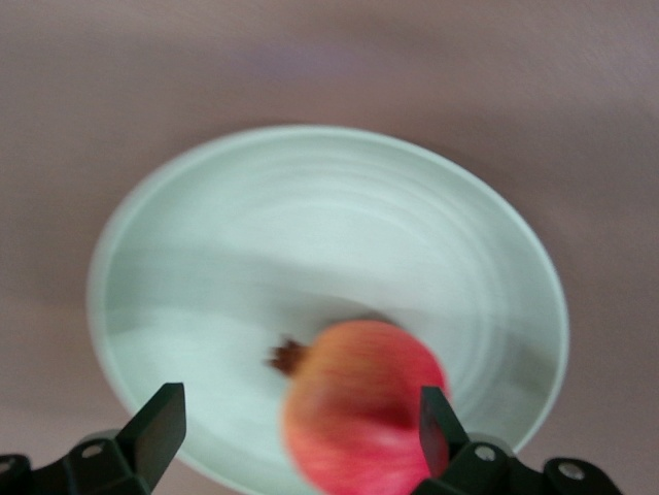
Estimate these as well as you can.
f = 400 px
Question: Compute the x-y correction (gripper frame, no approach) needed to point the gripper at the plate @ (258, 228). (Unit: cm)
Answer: left by 2.4 / up by 6.6

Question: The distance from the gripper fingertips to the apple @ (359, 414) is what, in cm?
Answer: 2.5

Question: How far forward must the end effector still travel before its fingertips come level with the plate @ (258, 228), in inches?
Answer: 1.4

